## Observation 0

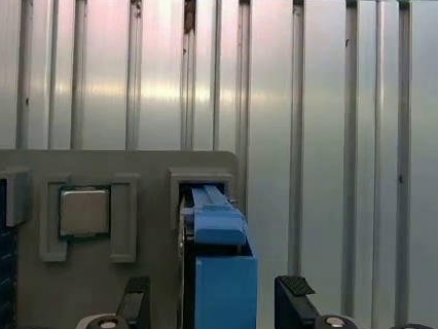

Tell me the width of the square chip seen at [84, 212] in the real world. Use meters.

About 0.032 m, judging by the image.

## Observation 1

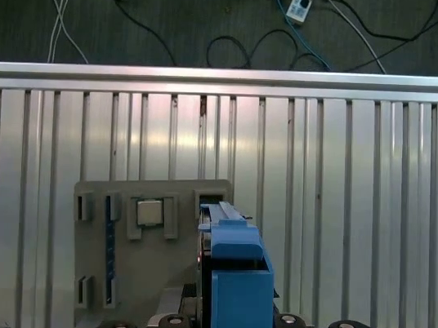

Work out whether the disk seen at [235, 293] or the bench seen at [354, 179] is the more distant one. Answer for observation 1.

My answer is the bench.

